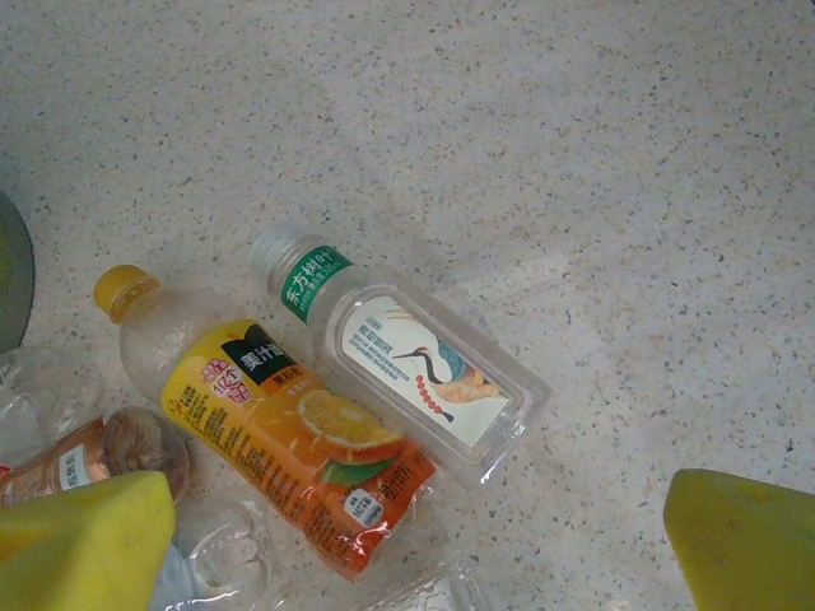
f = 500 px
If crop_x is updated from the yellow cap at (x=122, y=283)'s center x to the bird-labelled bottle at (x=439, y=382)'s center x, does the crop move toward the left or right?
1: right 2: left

1

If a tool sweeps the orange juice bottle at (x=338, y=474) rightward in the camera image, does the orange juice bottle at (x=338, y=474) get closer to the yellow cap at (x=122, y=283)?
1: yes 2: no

2

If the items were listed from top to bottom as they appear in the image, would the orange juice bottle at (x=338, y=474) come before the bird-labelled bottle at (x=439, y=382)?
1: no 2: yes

1

